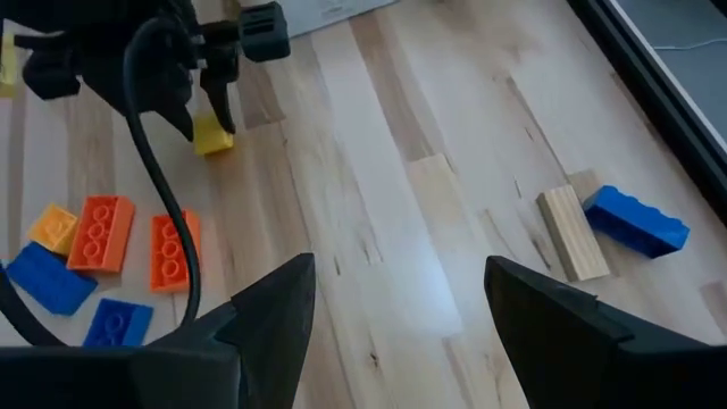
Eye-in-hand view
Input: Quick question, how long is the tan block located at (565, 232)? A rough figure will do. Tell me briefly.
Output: That's around 0.07 m.
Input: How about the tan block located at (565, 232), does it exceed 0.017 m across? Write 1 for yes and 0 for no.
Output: 1
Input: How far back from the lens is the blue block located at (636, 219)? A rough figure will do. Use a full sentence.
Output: The camera is 0.27 m from the blue block located at (636, 219).
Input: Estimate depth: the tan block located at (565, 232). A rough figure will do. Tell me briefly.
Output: It's 0.29 m away.
